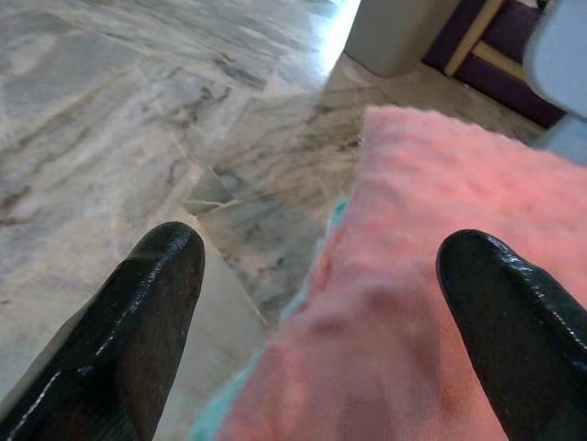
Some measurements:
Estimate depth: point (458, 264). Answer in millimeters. 95 millimeters
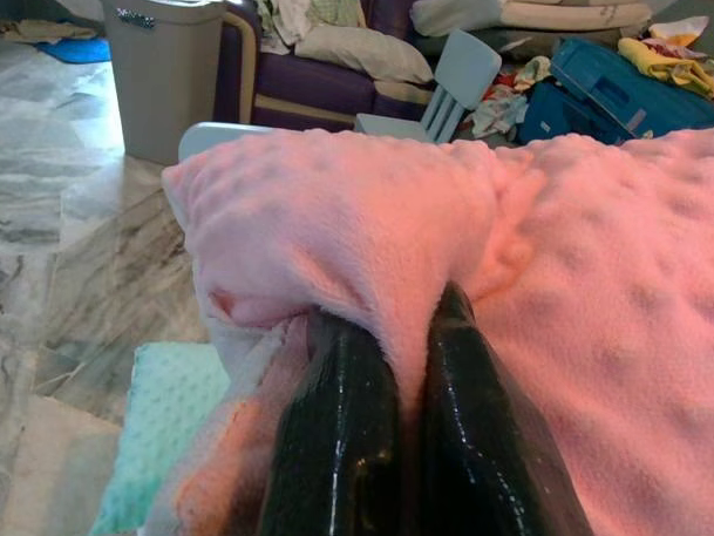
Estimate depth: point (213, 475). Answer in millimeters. 69 millimeters
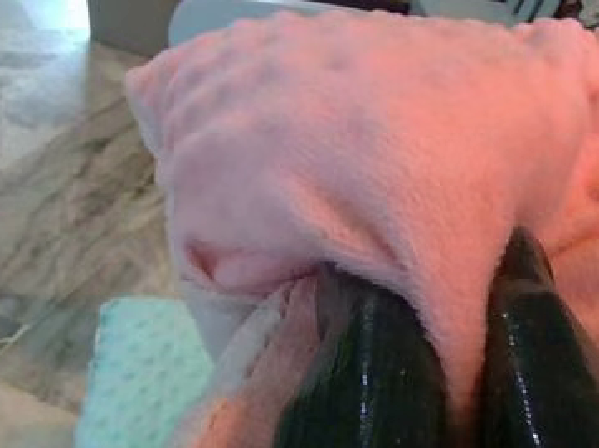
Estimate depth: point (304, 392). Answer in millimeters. 72 millimeters
